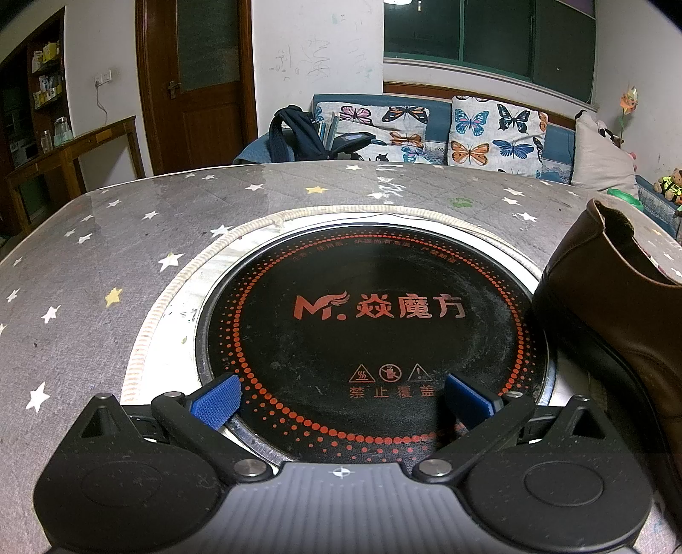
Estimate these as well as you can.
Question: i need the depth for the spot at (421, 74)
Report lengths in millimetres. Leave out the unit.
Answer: 1946

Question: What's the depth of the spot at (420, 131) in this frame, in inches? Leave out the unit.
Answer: 59.8

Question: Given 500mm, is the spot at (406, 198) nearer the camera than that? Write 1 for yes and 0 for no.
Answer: 1

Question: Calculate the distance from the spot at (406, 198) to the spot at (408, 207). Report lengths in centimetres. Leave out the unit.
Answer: 2.8

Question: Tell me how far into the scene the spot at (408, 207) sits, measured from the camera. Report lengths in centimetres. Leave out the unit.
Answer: 31.8

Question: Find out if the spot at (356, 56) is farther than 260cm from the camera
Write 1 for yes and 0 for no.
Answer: 0

